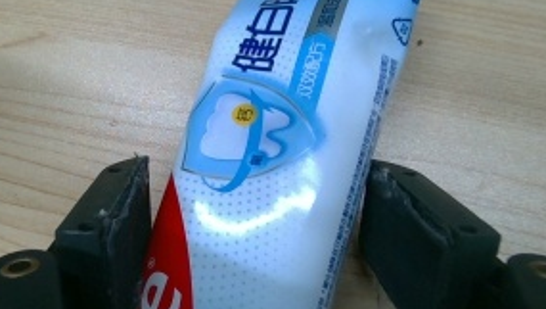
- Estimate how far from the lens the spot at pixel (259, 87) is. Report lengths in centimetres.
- Roughly 9.7cm from the viewpoint.
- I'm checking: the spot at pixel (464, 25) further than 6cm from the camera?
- Yes
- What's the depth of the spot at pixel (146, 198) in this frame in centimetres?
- Its depth is about 8.9cm.
